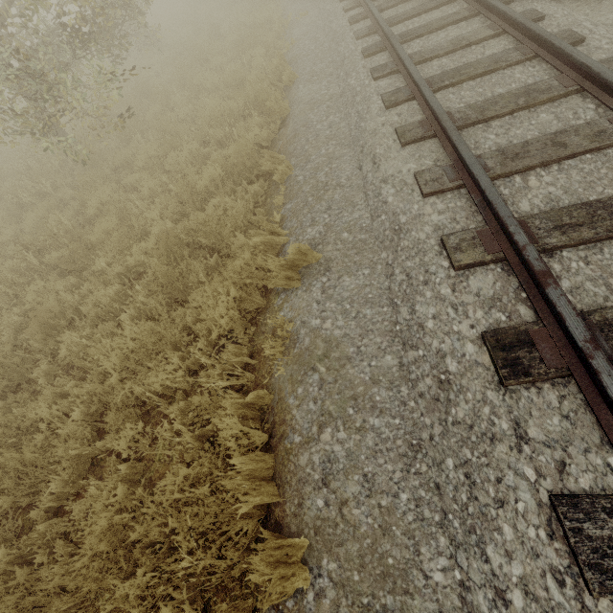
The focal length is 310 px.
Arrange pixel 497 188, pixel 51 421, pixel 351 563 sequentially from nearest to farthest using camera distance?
pixel 351 563 → pixel 497 188 → pixel 51 421

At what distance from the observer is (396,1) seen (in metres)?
6.63

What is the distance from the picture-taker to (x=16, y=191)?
303 inches

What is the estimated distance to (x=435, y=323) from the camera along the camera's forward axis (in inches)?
98.3

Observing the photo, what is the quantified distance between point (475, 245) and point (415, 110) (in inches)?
104

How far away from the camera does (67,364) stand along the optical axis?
181 inches

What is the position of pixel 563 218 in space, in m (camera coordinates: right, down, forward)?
(2.16, -0.73, 2.57)

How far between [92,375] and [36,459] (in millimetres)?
1001

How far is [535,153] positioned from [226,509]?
4.36 metres

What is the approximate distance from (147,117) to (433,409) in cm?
1023

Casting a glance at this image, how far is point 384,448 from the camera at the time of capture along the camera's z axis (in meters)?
2.23

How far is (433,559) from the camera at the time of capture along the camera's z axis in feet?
6.01

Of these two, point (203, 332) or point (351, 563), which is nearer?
point (351, 563)

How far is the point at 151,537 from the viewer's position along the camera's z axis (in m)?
2.51

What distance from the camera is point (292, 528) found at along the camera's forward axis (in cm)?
223

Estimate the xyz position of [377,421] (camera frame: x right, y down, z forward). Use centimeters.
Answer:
(55, 88, 234)

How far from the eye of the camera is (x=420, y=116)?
4.11 meters

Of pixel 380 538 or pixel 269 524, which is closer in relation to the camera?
pixel 380 538

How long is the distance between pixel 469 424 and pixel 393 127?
3845 millimetres

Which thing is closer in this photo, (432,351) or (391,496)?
(391,496)

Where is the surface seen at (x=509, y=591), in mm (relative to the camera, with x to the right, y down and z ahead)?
(1059, 1489, 1602)

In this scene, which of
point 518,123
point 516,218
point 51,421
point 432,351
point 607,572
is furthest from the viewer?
point 51,421

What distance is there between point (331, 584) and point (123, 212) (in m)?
6.64
